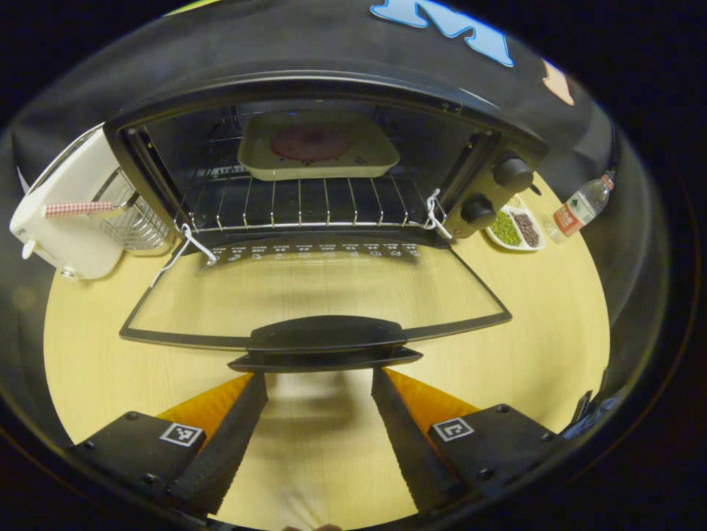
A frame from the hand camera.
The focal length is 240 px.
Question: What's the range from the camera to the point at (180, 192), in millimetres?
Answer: 158 millimetres.

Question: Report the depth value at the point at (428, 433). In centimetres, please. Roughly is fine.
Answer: 7 centimetres.

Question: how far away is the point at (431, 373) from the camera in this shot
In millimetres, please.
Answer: 192 millimetres.

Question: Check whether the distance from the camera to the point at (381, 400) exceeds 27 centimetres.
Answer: No.

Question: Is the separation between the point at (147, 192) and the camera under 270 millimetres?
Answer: Yes.

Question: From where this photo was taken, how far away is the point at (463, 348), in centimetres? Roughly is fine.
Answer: 21 centimetres.

